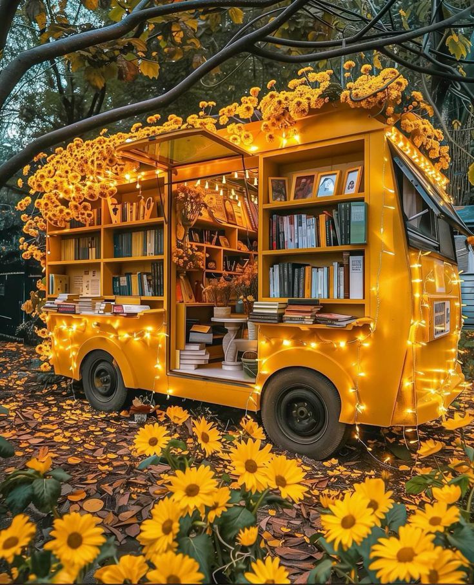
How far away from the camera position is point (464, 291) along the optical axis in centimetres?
880

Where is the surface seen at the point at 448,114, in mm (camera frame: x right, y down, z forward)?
(4415, -3722, 8992)

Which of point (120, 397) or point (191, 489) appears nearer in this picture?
point (191, 489)

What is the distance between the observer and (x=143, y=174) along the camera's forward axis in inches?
182

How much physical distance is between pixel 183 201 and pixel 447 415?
353 centimetres

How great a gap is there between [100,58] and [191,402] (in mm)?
3544

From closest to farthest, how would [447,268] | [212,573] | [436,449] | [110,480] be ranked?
[212,573]
[436,449]
[110,480]
[447,268]

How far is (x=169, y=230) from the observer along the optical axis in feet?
14.7

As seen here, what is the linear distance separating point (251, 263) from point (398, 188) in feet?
8.36

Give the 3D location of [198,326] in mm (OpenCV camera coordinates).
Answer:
(-416, 370, 4711)

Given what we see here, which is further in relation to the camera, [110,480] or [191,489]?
[110,480]

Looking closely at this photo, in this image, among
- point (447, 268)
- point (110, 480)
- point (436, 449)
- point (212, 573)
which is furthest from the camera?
point (447, 268)

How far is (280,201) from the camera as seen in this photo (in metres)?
3.69

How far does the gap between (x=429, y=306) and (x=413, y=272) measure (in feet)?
1.11

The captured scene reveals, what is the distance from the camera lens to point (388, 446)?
3568 millimetres

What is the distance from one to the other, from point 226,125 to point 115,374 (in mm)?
2873

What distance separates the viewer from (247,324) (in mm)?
4633

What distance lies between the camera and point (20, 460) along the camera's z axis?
3.15m

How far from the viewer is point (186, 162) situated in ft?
13.9

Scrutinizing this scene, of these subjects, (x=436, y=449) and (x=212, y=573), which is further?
(x=436, y=449)

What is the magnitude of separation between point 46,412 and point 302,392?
2914mm

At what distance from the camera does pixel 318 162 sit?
3773 millimetres

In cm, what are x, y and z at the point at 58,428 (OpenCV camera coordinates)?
(-171, 130, 412)
